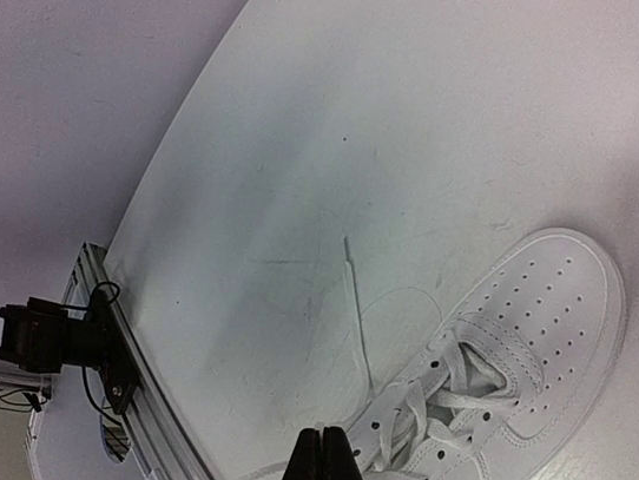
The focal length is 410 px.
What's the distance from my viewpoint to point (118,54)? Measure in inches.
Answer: 19.7 in.
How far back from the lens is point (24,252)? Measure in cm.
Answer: 55.7 cm.
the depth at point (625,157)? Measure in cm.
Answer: 19.7 cm.
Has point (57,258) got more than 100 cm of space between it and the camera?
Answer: No.
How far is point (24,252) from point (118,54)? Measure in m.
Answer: 0.358 m.
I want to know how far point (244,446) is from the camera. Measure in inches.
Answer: 12.8 in.
